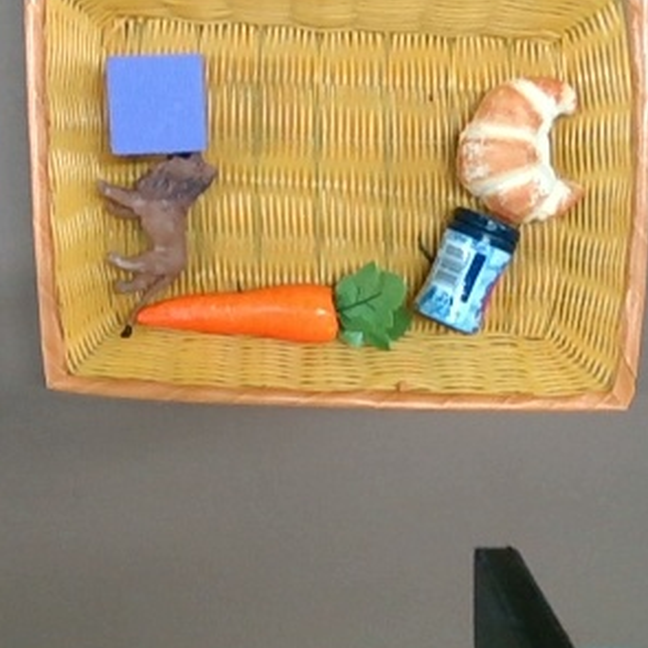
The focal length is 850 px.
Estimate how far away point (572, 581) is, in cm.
63.6
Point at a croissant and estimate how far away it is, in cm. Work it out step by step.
Position in the image: (506, 141)
Edge pixels: (513, 82), (523, 220)
Size in pixels = √((523 - 513)² + (220 - 82)²) = 138 px
Actual size ≈ 9.1 cm
Distance = focal length · actual size / size in pixels = 850 · 9.1 / 138 = 56.1 cm
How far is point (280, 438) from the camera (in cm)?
62.4
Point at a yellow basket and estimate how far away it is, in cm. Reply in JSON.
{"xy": [350, 64], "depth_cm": 58.9}
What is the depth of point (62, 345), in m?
0.55
